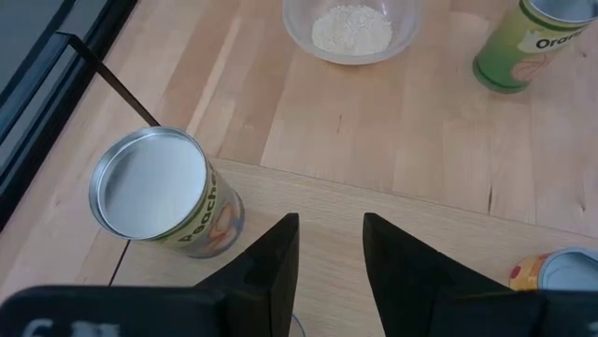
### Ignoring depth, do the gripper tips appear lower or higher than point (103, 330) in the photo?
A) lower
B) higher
B

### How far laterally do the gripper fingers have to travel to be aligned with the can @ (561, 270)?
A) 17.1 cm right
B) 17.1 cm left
A

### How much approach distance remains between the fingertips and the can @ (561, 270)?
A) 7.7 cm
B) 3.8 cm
A

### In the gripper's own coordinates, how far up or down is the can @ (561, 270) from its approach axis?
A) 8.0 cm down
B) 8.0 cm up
A

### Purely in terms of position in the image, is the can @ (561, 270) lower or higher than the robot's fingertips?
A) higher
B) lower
B

